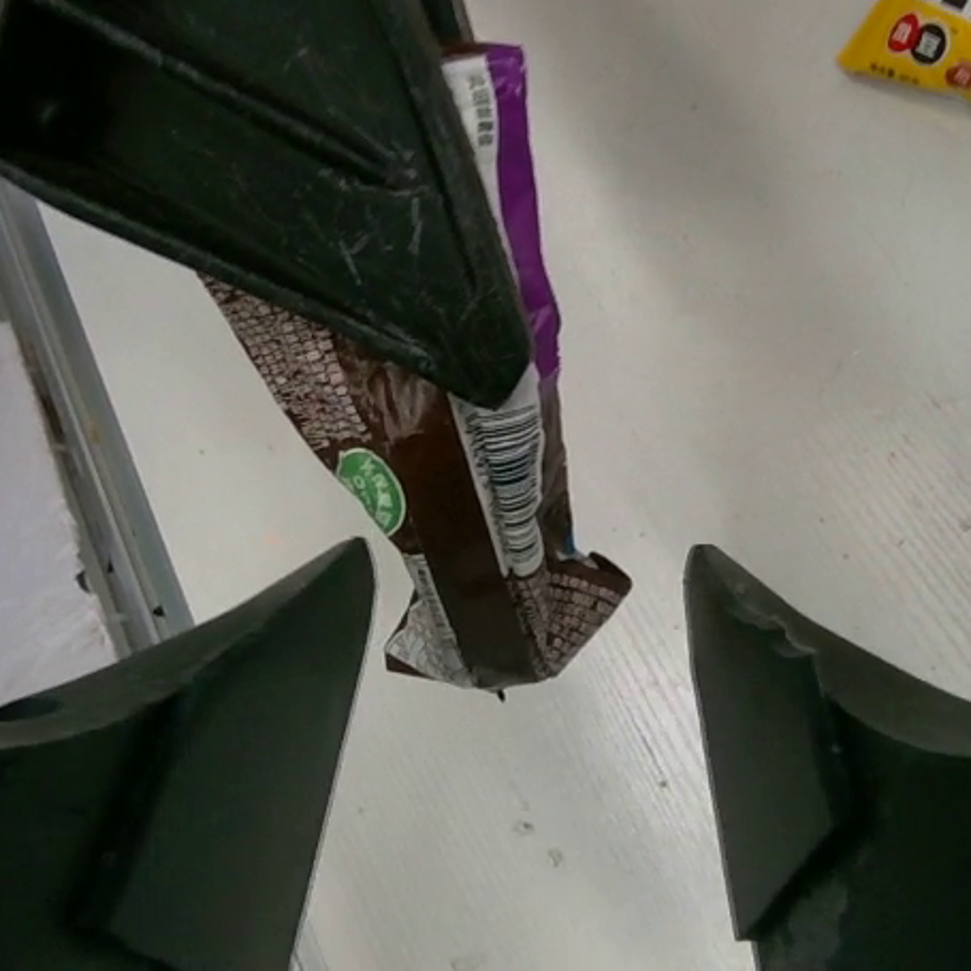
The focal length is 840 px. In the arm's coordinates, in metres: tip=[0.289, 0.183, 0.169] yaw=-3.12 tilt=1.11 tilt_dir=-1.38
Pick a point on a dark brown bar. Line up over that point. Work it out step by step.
Dark brown bar: at (489, 513)
Spot straight below the gripper: (528, 564)
Offset right in the picture ≈ -0.002 m
Offset up in the picture ≈ 0.007 m
Picture right, in the arm's axes = (cos(yaw), sin(yaw)) = (cos(-3.12), sin(-3.12)) = (-1.000, -0.022)
Picture up, in the arm's axes = (-sin(yaw), cos(yaw)) = (0.022, -1.000)
Move = offset right * picture right + offset up * picture up = -0.002 * (-1.000, -0.022) + 0.007 * (0.022, -1.000) = (0.002, -0.007) m
Goal = tip + move = (0.289, 0.183) + (0.002, -0.007) = (0.291, 0.176) m
Length of the move = sqrt(0.002^2 + (-0.007)^2) = 0.007 m
Lined up before moving (within 0.02 m)? 0.007 < 0.02, so yes
